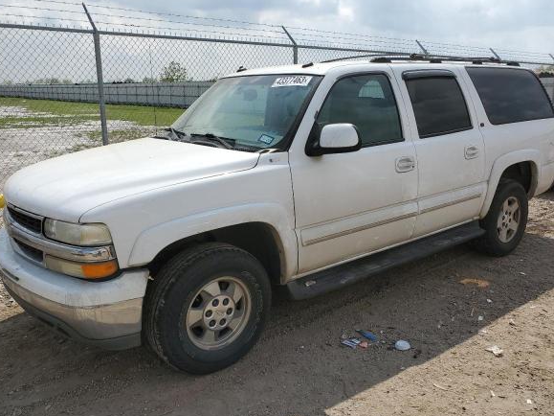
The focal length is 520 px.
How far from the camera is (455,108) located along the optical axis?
4.67m

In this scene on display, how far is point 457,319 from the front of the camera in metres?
4.12

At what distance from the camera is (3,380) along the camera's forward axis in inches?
131

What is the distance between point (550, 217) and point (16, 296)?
6.65m

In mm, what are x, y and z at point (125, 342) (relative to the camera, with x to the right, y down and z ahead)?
(-863, 767, 2953)

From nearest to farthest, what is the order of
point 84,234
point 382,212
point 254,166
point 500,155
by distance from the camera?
point 84,234
point 254,166
point 382,212
point 500,155

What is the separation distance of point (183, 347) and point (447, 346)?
6.19 feet

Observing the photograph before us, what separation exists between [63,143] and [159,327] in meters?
12.7

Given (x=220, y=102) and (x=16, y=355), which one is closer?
(x=16, y=355)

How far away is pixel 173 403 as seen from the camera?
10.0ft

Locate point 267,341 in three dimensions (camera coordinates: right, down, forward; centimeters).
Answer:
(-7, 98, 378)

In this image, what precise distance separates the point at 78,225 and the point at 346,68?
228 cm

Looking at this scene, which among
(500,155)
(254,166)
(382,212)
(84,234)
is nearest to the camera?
(84,234)

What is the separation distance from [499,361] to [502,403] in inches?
19.2

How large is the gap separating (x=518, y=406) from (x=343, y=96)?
7.70ft

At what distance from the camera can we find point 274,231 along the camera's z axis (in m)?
3.42

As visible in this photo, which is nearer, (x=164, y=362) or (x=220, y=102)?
(x=164, y=362)

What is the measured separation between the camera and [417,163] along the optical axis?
4178 mm

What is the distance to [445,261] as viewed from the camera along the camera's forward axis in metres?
5.38

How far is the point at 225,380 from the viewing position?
329 cm

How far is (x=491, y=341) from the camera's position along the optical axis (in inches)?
148

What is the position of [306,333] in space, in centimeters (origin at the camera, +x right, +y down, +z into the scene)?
(22, 94, 390)

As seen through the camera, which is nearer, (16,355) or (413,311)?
(16,355)
